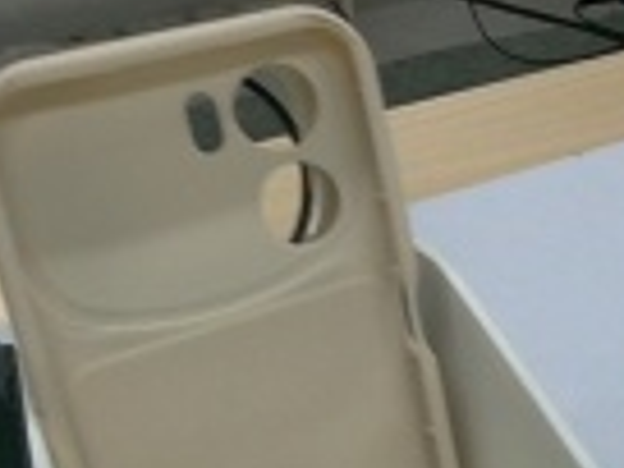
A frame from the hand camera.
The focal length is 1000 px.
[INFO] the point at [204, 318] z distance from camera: 21 cm
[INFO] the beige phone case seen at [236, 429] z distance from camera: 22 cm
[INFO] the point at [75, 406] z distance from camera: 21 cm
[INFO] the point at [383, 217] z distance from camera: 22 cm
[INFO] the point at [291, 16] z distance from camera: 21 cm
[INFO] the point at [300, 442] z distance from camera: 22 cm
